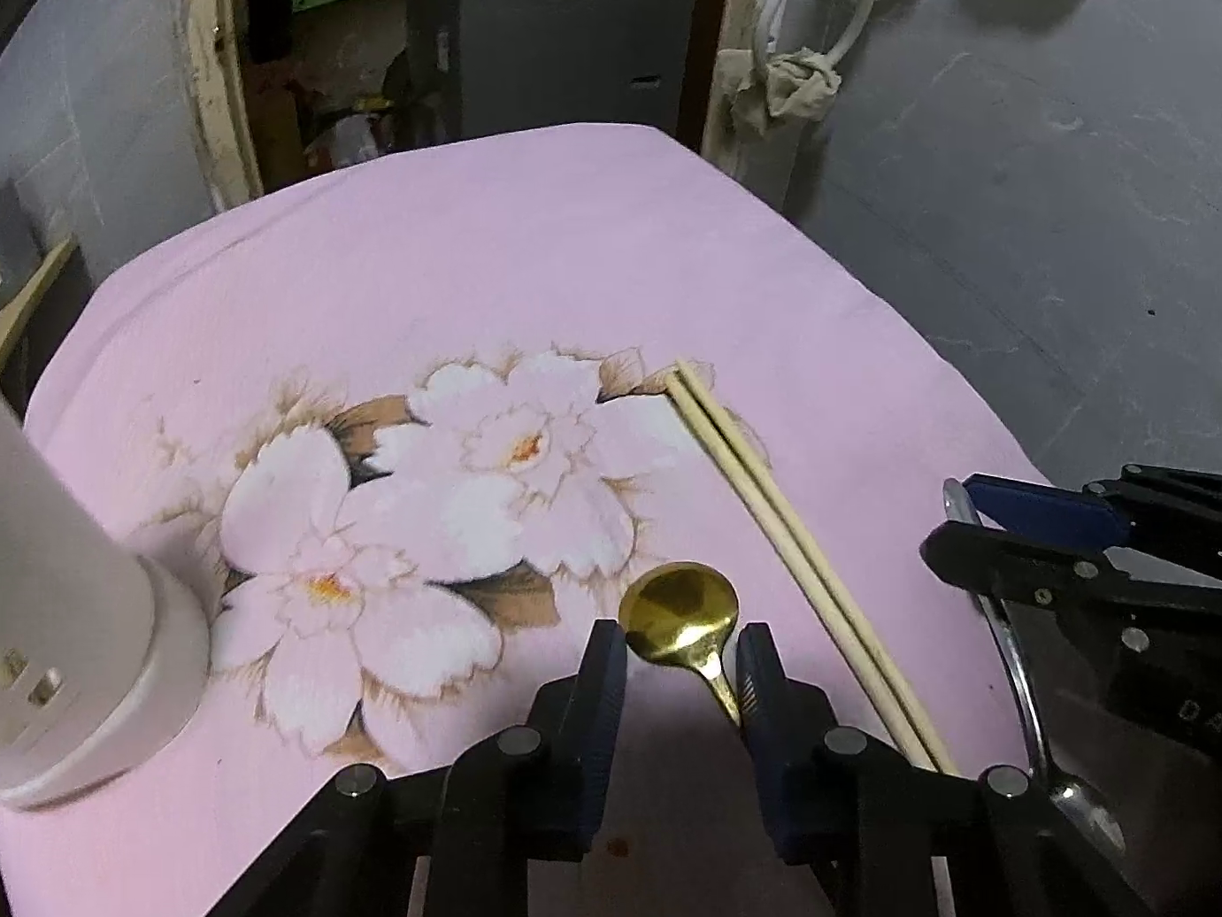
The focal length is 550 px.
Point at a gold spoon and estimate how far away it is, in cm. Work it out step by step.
Location: (681, 610)
Endpoints: (675, 666), (732, 585)
Apparent size = sqrt((732 - 675)^2 + (666 - 585)^2) = 99 px
Real size: about 2.4 cm
Distance = focal length * real size / apparent size = 550 * 2.4 / 99 = 13.3 cm
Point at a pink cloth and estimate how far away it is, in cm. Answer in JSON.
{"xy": [531, 256], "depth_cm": 22.1}
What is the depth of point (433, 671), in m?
0.115
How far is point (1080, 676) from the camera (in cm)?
13.1
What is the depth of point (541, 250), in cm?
22.5
